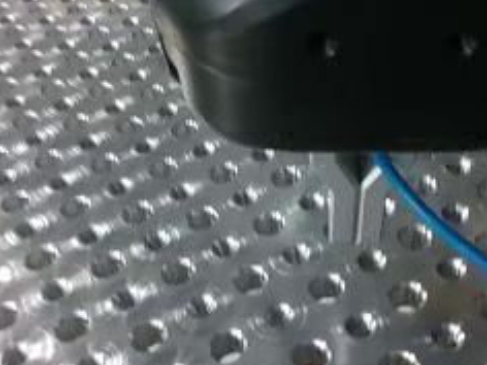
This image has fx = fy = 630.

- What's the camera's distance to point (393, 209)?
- 17.2 cm.
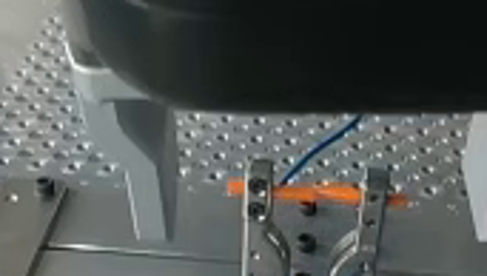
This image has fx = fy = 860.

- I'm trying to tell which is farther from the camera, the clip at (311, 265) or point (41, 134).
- Point (41, 134).
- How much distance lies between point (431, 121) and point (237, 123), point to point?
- 12.0 cm.
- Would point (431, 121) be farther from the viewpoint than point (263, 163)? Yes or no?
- Yes.
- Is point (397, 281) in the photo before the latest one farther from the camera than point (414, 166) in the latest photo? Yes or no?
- No.
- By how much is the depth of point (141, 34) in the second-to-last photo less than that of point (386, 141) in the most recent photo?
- 24.4 cm.
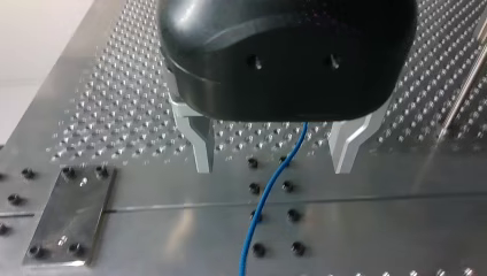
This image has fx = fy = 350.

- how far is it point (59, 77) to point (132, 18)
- 16.7 cm.
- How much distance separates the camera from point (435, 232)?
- 27.7 cm.
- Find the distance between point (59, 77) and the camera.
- 44.4 cm.
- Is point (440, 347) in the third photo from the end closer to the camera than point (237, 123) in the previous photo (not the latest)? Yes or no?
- Yes.
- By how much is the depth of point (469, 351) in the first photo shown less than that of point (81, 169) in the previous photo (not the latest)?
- 35.1 cm.
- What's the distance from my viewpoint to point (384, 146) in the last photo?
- 34.4 cm.
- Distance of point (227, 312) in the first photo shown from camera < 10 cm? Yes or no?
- No.
